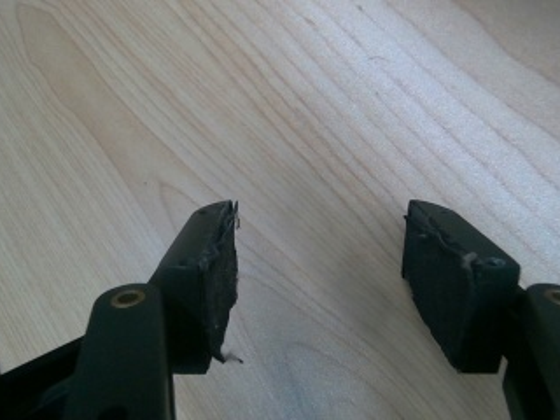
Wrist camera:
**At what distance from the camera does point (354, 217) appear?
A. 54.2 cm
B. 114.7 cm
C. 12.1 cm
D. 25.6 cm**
C

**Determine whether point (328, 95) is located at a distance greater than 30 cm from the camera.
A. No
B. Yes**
A

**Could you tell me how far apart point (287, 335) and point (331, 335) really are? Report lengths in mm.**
15 mm.

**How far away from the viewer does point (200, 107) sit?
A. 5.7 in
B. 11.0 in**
A

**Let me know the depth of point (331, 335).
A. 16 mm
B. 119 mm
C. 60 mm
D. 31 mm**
B

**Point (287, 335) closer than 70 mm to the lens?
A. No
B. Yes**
A

